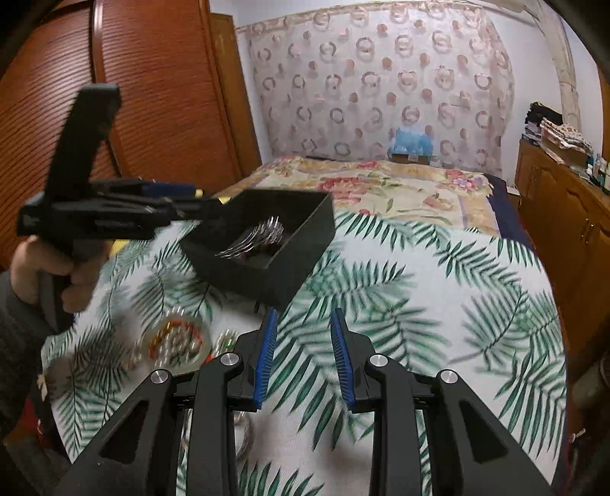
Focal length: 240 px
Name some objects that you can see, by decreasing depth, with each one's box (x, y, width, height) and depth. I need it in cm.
blue tissue pack: [390, 128, 43, 29]; 162.4 cm
floral bedspread: [222, 156, 277, 80]; 86.8 cm
black storage box: [180, 189, 155, 124]; 27.9 cm

